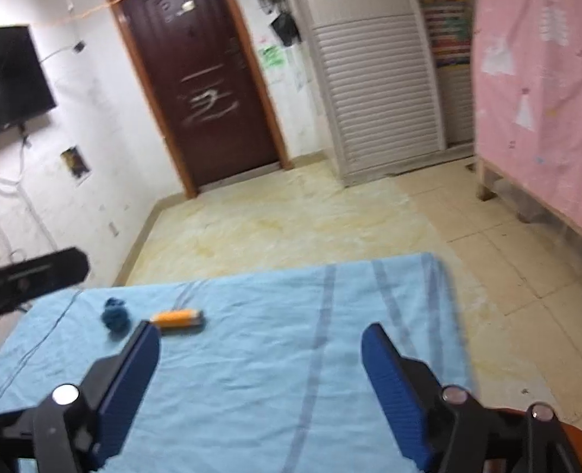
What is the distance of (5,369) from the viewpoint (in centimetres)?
30.5

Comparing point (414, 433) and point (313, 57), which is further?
point (313, 57)

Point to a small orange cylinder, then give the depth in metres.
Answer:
(178,318), 0.310 metres

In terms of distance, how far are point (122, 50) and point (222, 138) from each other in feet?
3.618

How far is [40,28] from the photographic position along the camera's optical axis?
4.380ft

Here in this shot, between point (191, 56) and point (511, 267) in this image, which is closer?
point (511, 267)

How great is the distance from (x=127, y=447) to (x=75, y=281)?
0.535 feet

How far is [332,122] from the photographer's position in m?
1.946

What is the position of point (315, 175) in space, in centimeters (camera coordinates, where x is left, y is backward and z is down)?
(-18.3, -246.9, -45.7)

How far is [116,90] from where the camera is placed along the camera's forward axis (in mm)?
2180

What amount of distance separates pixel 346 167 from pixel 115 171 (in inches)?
62.91

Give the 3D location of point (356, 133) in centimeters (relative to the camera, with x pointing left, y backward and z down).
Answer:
(-41.8, -199.3, -64.0)

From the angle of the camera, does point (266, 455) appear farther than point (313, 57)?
No

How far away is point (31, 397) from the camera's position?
0.258 meters

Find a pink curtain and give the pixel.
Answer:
(580,94)

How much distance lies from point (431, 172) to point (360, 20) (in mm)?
1057

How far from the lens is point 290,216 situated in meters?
2.049

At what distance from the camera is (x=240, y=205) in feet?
7.713

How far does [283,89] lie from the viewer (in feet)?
7.778

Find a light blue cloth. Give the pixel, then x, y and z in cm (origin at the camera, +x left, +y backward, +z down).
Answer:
(281, 393), at (0.5, -23.0, 11.6)
